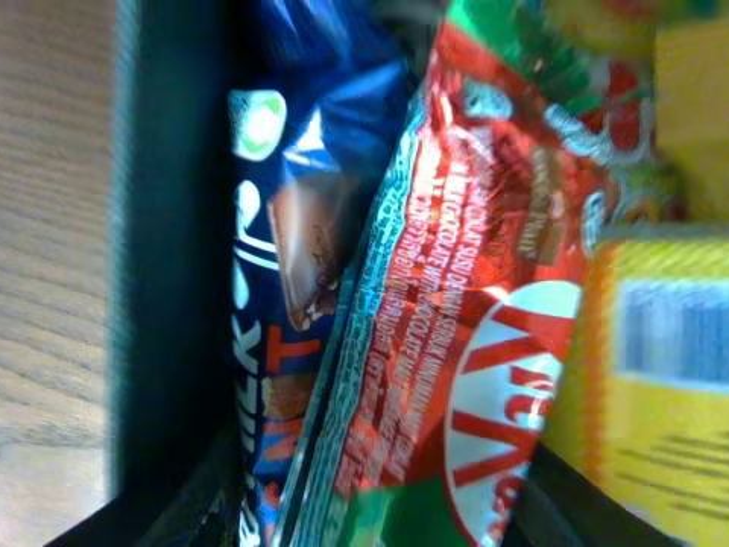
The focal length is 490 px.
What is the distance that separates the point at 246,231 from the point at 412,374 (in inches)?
1.34

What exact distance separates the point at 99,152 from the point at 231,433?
0.098 meters

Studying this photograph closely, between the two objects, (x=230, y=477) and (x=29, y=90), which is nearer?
(x=230, y=477)

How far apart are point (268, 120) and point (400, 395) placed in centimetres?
4.6

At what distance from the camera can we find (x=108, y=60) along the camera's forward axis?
0.432 feet

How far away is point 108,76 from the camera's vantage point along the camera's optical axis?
0.133 meters

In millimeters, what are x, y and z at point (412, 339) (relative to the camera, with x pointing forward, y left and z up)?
(67, -6, -9)

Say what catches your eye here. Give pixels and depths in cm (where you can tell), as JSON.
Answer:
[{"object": "dark wall", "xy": [169, 228]}, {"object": "red KitKat packet", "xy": [482, 304], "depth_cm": 6.3}, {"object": "yellow packet", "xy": [723, 350]}, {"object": "blue packet", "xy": [290, 228], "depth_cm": 7.6}]

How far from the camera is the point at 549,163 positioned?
6.2 cm

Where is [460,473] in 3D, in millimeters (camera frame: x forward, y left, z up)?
(63, -12, -25)

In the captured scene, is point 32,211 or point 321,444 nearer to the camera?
point 321,444

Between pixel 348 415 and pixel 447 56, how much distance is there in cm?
5.3

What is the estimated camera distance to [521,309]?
0.062 m

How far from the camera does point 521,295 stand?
0.202ft

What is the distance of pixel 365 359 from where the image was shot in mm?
72

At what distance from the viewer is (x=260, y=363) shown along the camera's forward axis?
78 mm

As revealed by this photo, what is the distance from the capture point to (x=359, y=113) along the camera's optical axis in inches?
3.03
